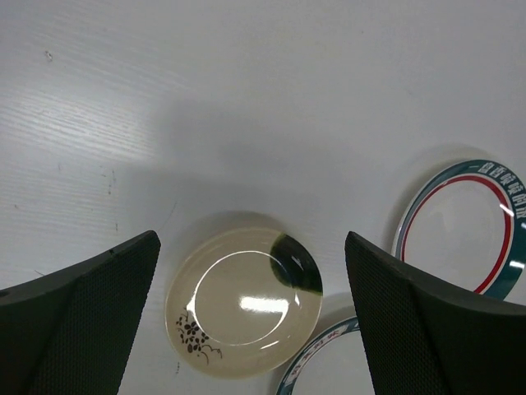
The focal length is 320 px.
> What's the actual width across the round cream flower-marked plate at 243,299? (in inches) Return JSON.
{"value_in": 5.8}
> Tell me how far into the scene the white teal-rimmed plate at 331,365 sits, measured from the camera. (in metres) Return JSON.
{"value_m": 0.351}
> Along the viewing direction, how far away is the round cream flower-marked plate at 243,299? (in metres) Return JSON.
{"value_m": 0.308}
